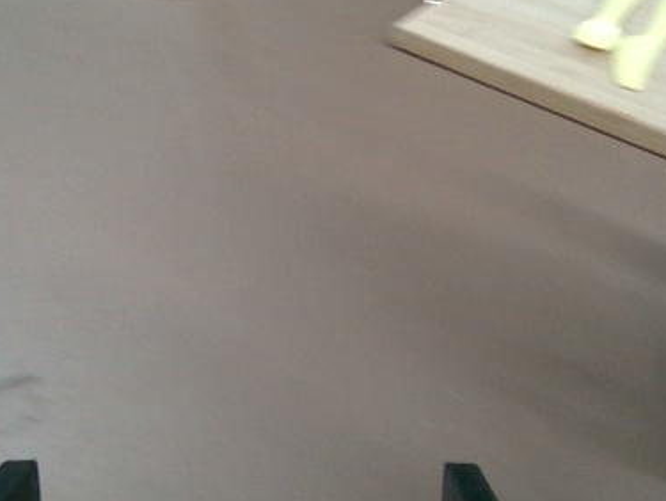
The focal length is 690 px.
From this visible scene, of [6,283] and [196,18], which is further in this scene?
[196,18]

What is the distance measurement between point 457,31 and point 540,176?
0.495ft

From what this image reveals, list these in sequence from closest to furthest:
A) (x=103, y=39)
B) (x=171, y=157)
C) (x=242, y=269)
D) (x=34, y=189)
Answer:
(x=242, y=269), (x=34, y=189), (x=171, y=157), (x=103, y=39)

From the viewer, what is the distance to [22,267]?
0.319 m

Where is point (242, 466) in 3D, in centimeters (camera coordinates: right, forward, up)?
(-3.5, 26.0, -8.2)

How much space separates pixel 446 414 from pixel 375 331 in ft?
0.162

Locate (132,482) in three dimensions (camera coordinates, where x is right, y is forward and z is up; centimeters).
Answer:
(-7.5, 25.0, -8.6)

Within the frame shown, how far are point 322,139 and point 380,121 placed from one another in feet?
0.146

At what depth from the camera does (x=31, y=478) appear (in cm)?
14.4

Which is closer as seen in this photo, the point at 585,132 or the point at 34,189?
the point at 34,189

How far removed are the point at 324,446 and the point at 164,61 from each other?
1.007ft

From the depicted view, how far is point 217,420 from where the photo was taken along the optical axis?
0.273 meters

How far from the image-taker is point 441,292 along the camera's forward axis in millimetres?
337

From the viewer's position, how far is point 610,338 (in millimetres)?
328

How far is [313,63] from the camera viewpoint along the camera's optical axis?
0.483 metres

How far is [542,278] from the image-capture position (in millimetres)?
351

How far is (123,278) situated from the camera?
0.321 m

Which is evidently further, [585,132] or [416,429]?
[585,132]

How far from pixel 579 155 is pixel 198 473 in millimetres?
305

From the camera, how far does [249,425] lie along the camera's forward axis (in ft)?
0.897

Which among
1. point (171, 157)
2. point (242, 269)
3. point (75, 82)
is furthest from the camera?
point (75, 82)

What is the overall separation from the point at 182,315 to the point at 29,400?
74 mm

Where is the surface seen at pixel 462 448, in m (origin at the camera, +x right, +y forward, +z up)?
(0.051, 0.277, -0.078)
